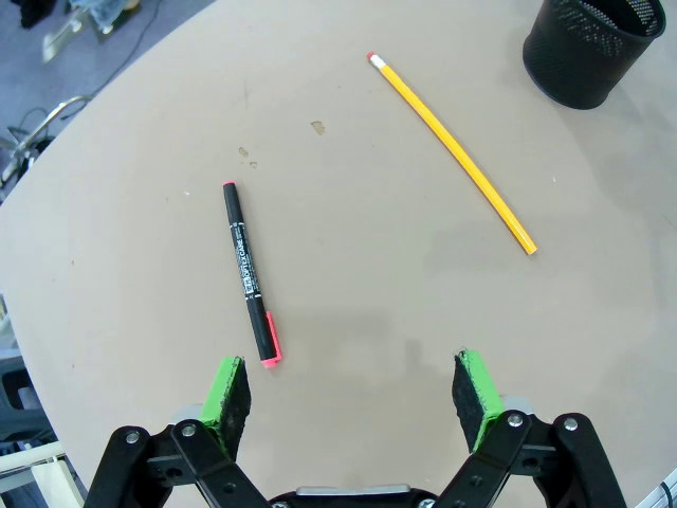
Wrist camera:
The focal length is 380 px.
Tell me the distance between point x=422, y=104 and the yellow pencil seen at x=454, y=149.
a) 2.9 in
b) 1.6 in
b) 1.6 in
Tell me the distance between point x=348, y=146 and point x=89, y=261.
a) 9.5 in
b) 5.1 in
a) 9.5 in
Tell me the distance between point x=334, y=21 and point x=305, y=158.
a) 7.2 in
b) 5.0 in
b) 5.0 in
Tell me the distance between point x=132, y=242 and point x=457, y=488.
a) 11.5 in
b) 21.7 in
a) 11.5 in
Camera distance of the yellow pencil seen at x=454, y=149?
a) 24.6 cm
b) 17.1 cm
a) 24.6 cm
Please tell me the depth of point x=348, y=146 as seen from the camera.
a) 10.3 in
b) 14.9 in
a) 10.3 in
